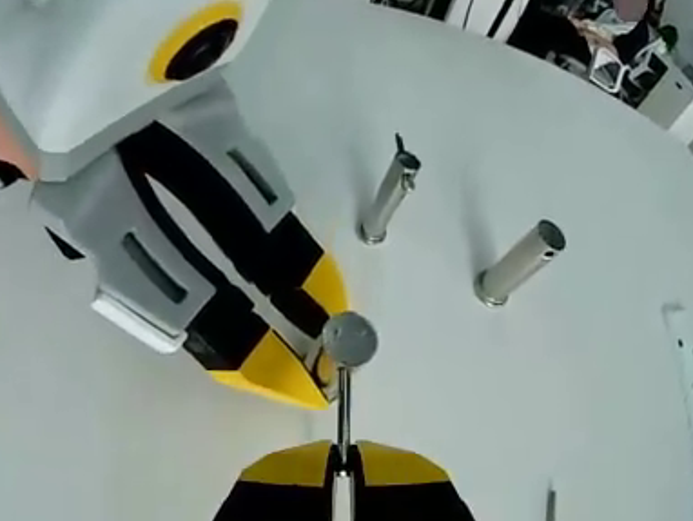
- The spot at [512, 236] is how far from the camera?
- 265 mm
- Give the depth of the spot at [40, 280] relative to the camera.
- 163 mm
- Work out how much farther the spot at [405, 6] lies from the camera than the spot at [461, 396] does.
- 1893 mm
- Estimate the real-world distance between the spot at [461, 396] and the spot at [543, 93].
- 434 mm
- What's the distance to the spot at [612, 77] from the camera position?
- 1724 mm
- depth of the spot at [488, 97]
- 372 mm
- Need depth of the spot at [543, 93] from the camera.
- 433 mm
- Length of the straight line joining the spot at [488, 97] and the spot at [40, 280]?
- 431 mm
